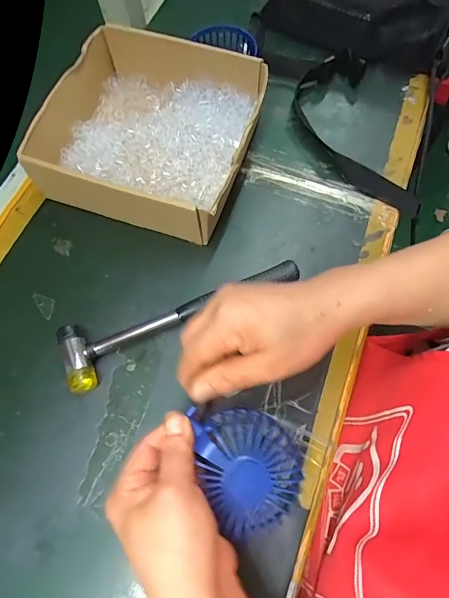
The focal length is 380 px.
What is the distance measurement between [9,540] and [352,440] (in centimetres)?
29.6

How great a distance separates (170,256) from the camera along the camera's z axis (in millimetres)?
404

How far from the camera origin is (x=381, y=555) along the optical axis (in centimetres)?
21.7

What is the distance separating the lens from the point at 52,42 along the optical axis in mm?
557

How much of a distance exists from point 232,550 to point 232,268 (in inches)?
9.71

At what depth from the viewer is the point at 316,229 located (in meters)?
0.411

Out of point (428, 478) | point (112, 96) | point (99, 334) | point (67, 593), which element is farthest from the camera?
point (112, 96)

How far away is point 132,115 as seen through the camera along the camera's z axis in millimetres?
447

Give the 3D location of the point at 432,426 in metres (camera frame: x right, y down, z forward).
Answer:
(0.134, 0.083, 0.246)

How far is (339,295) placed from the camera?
0.269 m

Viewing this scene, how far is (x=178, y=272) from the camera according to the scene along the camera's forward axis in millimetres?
398

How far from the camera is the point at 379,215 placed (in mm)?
413

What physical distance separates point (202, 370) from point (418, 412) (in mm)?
151

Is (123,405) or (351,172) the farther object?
(351,172)

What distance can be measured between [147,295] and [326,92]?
0.342 metres

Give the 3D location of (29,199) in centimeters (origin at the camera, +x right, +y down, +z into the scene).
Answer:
(-21.6, -11.0, 42.1)

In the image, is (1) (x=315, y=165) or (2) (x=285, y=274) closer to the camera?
(2) (x=285, y=274)

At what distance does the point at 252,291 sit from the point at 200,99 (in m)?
0.286

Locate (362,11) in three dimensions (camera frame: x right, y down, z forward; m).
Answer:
(0.159, -0.331, 0.439)

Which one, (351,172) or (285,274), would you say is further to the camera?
(351,172)

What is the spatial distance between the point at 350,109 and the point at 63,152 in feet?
1.137

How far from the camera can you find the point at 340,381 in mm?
352

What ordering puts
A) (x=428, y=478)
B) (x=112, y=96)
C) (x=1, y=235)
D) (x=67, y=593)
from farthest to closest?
(x=112, y=96)
(x=1, y=235)
(x=67, y=593)
(x=428, y=478)
